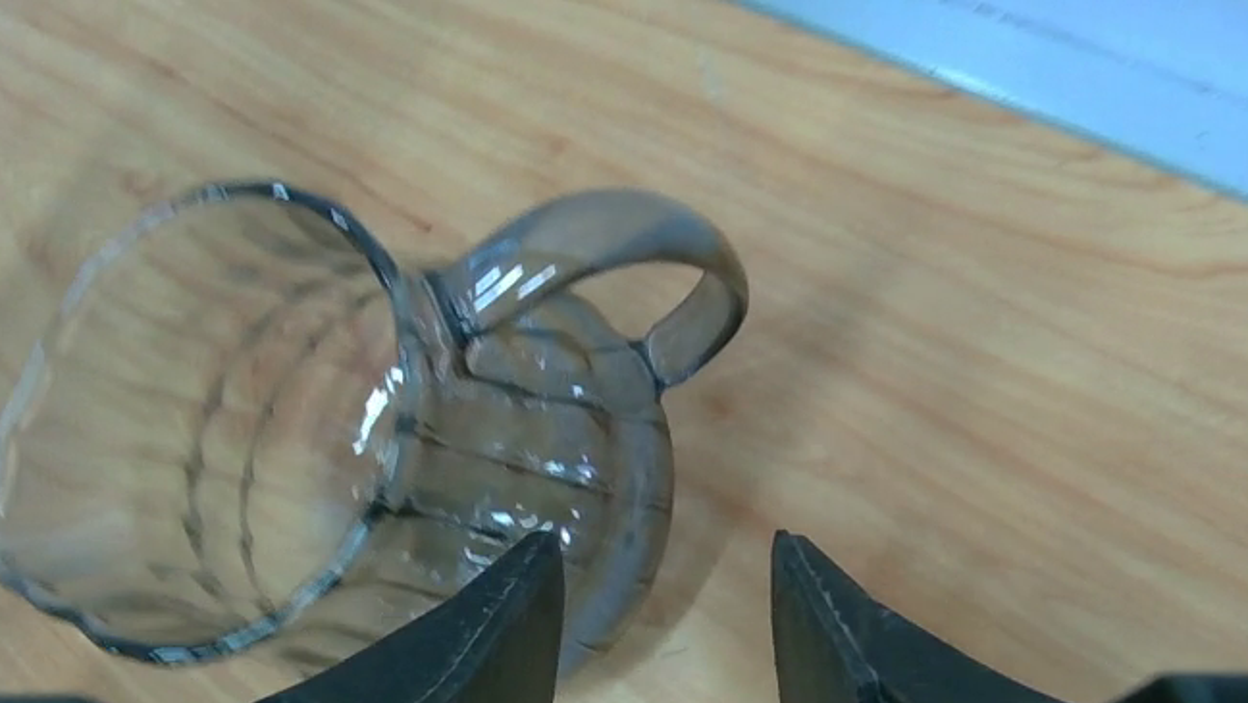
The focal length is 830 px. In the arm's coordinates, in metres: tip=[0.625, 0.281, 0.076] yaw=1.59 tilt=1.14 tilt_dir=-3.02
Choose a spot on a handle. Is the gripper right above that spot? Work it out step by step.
Handle: at (605, 230)
Where the gripper would land: (693, 585)
Error right in the image: about 0.002 m
Error up in the image: about 0.051 m
Image right, in the arm's axes = (cos(yaw), sin(yaw)) = (cos(1.59), sin(1.59)) = (-0.019, 1.000)
Image up, in the arm's axes = (-sin(yaw), cos(yaw)) = (-1.000, -0.019)
Move = error right * image right + error up * image up = 0.002 * (-0.019, 1.000) + 0.051 * (-1.000, -0.019) = (-0.051, 0.001) m
Target = tip + move = (0.625, 0.281) + (-0.051, 0.001) = (0.574, 0.282) m
Length of the move = sqrt((-0.051)^2 + 0.001^2) = 0.051 m
Lined up (within 0.02 m)? 0.051 >= 0.02, so no
